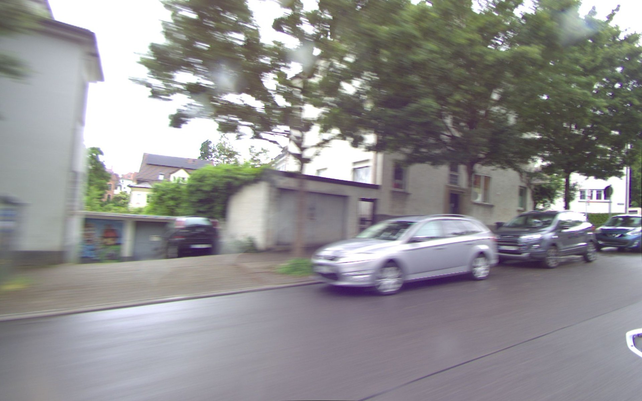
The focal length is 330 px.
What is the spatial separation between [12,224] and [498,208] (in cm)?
2063

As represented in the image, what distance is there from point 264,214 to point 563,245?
31.4 ft

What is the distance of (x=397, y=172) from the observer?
18.9 metres

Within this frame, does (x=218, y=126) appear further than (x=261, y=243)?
No

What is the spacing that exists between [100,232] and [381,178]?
13711 mm

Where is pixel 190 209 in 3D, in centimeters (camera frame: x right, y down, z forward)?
(-597, 29, 1473)

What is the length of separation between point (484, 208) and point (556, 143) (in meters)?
5.07

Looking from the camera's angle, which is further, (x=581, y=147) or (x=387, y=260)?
(x=581, y=147)

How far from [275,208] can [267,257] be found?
2.65 meters

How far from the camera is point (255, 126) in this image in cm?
954

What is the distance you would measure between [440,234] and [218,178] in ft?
32.7

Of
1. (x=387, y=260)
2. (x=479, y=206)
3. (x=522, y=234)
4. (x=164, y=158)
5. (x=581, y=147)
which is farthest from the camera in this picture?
(x=164, y=158)

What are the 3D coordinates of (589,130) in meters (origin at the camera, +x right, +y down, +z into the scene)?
(11.91, -3.11, 14.75)

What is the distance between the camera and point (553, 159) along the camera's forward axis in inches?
563

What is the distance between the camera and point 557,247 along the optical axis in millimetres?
9779

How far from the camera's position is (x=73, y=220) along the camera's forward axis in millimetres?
10535

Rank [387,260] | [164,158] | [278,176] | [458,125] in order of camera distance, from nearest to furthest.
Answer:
[387,260]
[458,125]
[278,176]
[164,158]

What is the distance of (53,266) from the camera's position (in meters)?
8.03

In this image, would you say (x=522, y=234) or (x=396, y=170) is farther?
(x=396, y=170)

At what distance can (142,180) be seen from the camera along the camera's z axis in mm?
46987

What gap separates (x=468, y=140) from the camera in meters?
11.3

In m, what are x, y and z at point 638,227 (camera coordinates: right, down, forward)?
(13.23, 0.97, 13.81)

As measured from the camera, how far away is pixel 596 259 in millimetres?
10160
